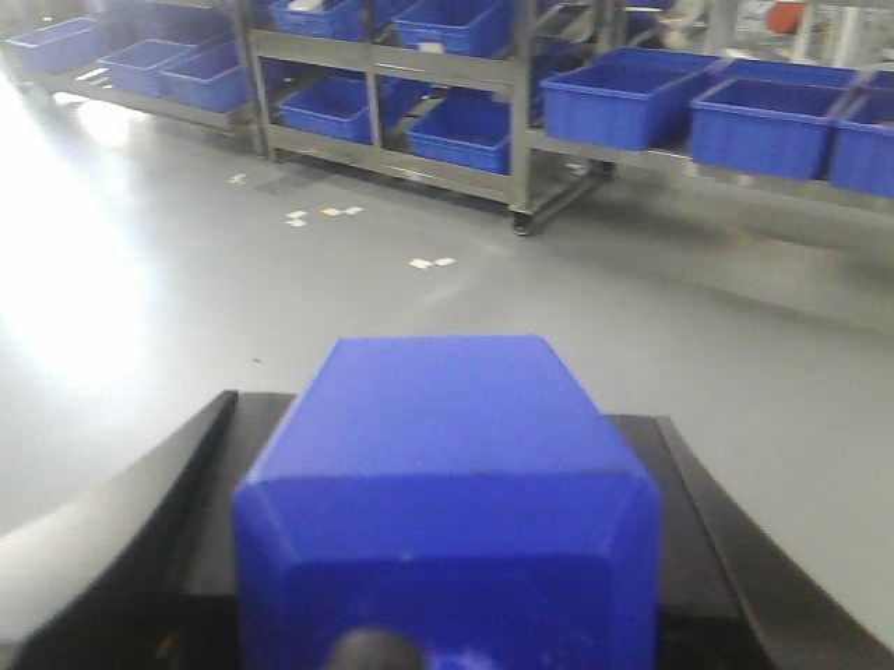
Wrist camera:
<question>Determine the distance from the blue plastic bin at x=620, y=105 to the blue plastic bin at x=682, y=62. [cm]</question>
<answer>53.7 cm</answer>
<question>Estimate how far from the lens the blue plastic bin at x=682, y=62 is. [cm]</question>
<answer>238.6 cm</answer>
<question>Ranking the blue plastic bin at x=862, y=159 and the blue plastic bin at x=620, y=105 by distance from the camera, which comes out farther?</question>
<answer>The blue plastic bin at x=620, y=105</answer>
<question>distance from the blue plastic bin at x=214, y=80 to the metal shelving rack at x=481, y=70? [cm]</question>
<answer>126.6 cm</answer>
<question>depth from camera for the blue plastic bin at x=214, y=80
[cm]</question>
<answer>295.2 cm</answer>
